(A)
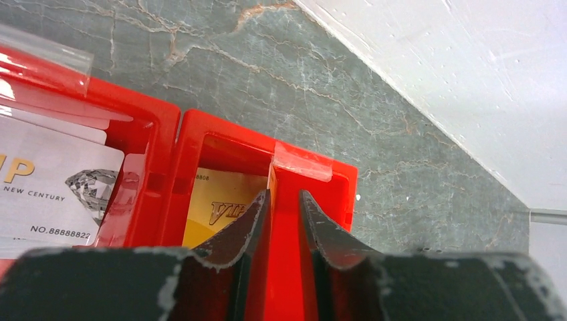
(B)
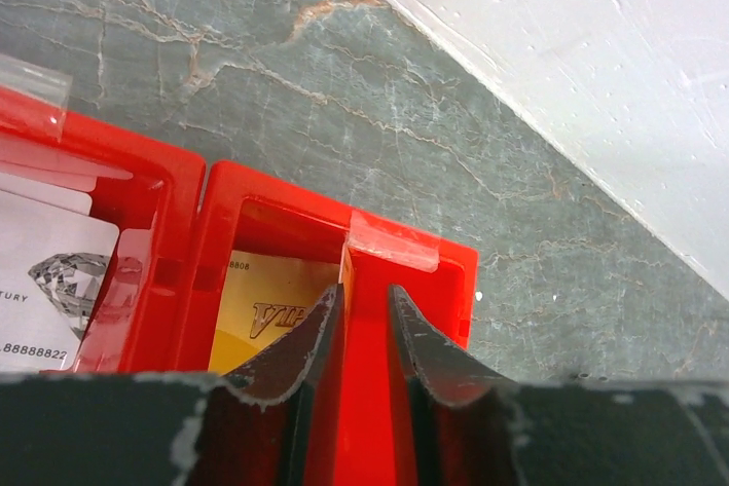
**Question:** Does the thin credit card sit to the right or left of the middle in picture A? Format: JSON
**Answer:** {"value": "left"}

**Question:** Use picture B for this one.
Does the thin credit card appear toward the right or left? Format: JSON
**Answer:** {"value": "left"}

